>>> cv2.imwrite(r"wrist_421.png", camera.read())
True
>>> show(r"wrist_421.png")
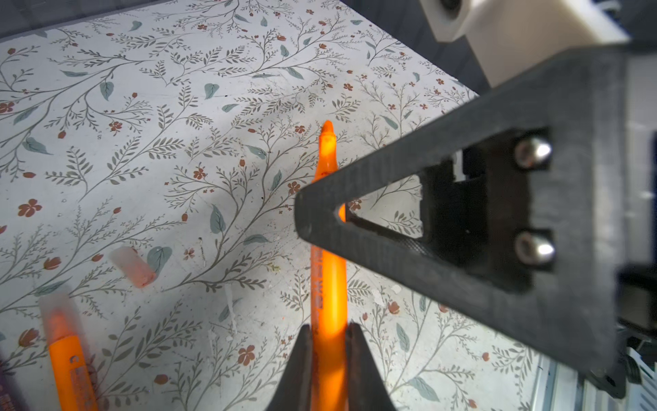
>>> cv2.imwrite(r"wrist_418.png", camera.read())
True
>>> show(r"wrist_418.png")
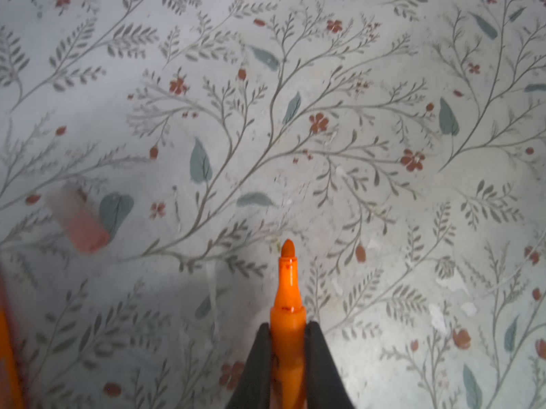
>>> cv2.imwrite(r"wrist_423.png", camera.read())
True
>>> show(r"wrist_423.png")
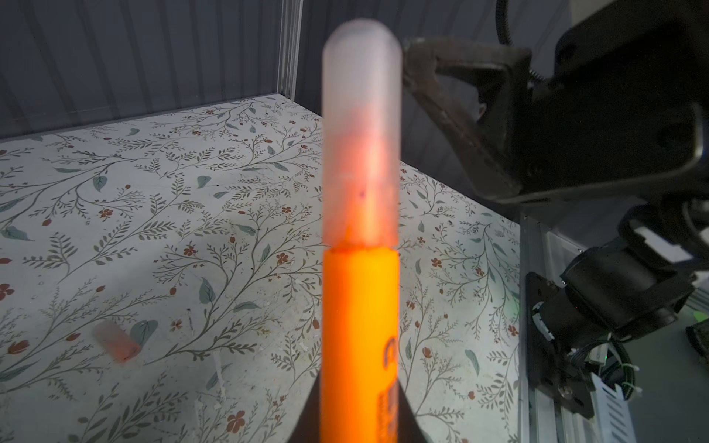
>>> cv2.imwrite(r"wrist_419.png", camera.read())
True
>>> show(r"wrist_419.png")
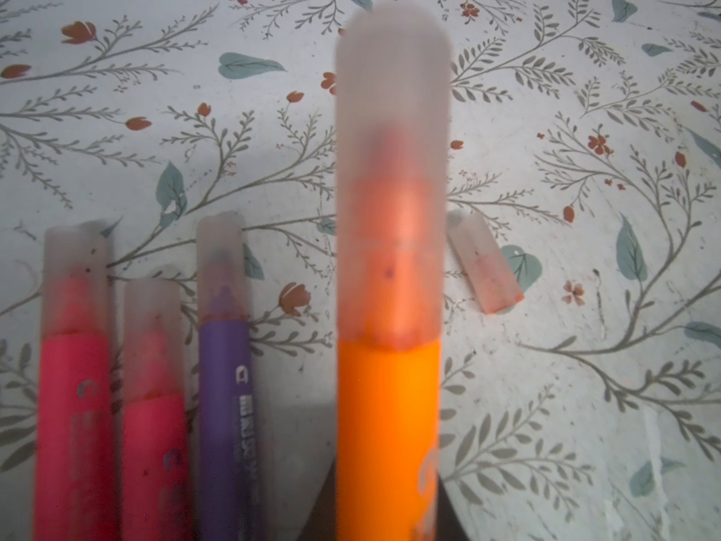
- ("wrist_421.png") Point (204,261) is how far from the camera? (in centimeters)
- 22.1 cm
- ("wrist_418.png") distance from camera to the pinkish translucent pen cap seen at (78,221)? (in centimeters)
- 14.6 cm
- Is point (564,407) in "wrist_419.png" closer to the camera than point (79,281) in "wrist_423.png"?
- Yes
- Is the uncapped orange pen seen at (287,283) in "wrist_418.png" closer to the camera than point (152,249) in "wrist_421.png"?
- Yes
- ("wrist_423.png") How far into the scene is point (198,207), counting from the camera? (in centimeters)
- 34.5 cm
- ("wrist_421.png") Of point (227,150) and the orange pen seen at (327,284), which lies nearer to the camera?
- The orange pen seen at (327,284)
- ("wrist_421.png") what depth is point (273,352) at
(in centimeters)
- 19.9 cm
